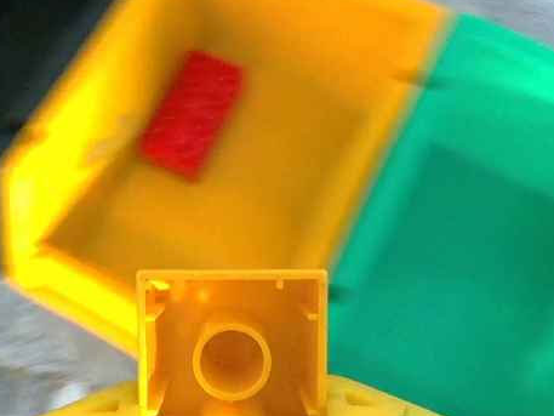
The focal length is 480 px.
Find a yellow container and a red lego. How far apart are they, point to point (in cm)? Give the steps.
Yellow container: pixel (332, 44), depth ≈ 22.1 cm
Red lego: pixel (178, 140), depth ≈ 23.9 cm
Difference across the image ≈ 8.5 cm
Depth difference = 23.9 - 22.1 = 1.8 cm
Total distance = √(difference across the image² + depth difference²) = √(8.5² + 1.8²) = 8.7 cm
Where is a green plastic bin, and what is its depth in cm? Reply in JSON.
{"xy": [472, 313], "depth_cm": 22.7}
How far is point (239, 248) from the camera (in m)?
0.239
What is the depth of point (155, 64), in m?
0.224
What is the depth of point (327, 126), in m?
0.253
